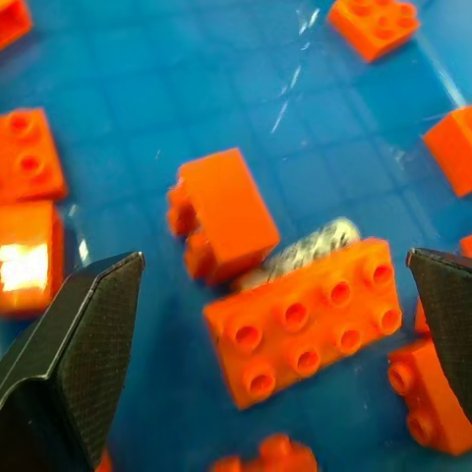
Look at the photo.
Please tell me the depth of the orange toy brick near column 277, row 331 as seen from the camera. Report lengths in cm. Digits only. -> 11.1
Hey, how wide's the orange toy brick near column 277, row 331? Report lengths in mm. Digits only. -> 29
